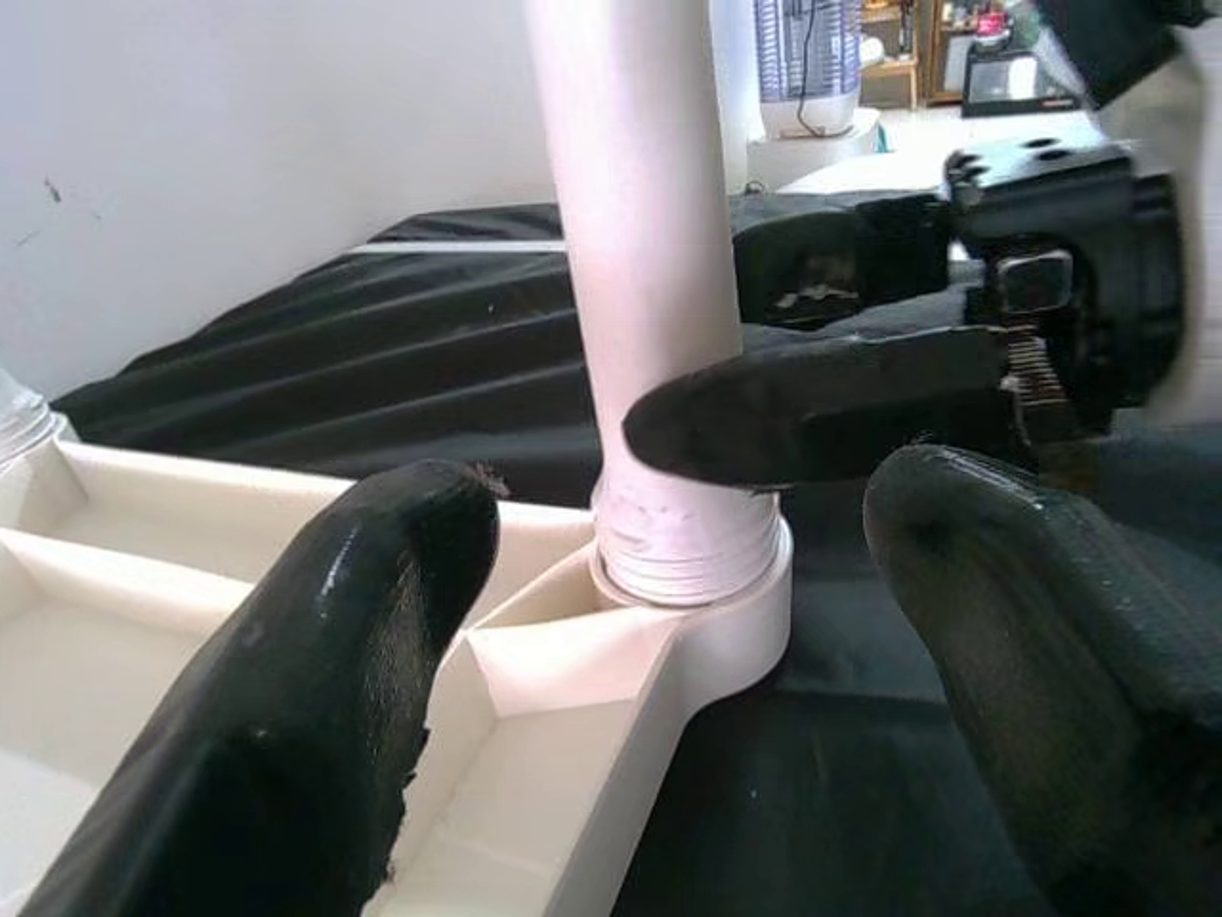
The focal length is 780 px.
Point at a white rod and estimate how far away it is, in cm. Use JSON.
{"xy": [621, 65], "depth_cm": 17.2}
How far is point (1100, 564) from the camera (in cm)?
6.5
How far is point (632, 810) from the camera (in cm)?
21.0
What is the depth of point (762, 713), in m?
0.241
